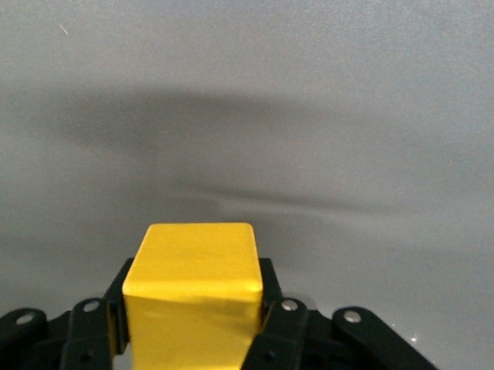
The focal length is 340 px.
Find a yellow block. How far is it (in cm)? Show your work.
Pixel: (192, 288)
Edges: (124, 297), (261, 295)
Size in pixels = sqrt((261 - 124)^2 + (297 - 295)^2) = 137 px
Real size ≈ 4.8 cm
Depth = focal length * real size / size in pixels = 340 * 4.8 / 137 = 11.9 cm
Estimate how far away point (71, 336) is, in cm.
9.7
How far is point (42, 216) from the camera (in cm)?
23.1
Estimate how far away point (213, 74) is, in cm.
18.6
